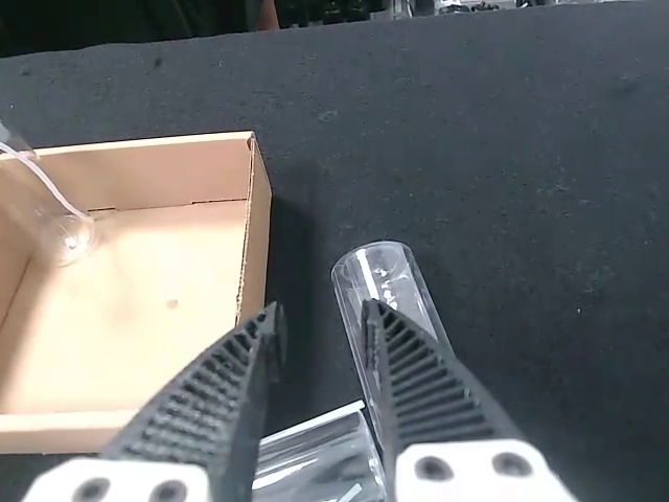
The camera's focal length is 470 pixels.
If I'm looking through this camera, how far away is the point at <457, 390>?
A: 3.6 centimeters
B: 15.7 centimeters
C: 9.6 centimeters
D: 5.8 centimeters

C

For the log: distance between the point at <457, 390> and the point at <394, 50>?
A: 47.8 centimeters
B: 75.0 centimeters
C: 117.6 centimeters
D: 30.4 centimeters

D

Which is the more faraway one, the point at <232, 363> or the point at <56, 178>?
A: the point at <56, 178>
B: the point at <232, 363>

A

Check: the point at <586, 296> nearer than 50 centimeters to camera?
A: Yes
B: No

A

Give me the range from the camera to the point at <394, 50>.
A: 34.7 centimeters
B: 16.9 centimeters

A

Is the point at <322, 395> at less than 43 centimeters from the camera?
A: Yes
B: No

A

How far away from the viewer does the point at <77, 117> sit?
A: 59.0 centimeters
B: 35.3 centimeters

B

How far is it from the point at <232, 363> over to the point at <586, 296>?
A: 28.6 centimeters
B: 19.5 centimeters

B

